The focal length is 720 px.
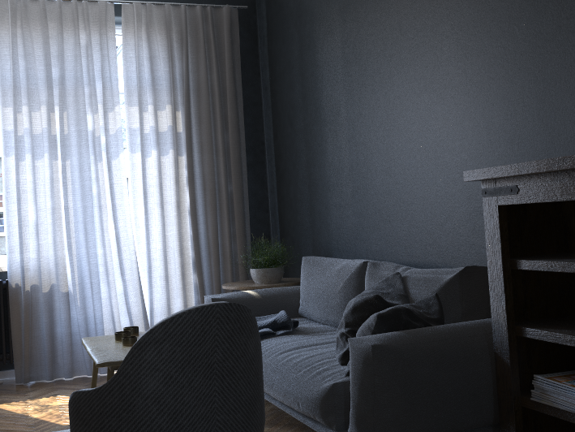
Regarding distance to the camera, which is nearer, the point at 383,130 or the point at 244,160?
the point at 383,130

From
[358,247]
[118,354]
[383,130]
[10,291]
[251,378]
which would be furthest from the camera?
[10,291]

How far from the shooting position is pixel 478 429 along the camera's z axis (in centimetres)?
269

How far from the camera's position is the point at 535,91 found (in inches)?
115

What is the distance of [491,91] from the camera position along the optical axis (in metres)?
3.18

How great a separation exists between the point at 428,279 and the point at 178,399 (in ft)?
4.85

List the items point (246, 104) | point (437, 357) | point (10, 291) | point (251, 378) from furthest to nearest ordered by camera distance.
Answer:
point (246, 104), point (10, 291), point (437, 357), point (251, 378)

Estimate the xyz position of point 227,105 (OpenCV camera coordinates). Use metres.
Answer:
(-0.48, -0.88, 5.73)

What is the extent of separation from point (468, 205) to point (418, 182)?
17.5 inches

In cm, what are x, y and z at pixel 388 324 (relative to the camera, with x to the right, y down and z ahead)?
(38, 41, 274)

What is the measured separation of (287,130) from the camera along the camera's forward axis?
5.53 meters

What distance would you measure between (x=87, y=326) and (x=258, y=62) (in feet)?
8.32

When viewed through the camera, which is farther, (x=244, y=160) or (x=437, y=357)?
(x=244, y=160)

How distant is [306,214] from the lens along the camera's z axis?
17.3ft

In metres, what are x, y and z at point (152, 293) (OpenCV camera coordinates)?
(-1.02, 0.58, 5.43)

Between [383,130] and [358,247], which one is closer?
[383,130]

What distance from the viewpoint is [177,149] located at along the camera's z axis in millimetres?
5532

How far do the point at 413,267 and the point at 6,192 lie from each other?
9.76 ft

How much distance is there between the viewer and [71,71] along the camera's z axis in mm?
5307

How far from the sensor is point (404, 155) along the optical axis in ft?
12.9

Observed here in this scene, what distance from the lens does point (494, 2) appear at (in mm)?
3127

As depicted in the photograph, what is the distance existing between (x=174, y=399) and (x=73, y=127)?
3.68 m

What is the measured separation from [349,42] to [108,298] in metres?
2.55
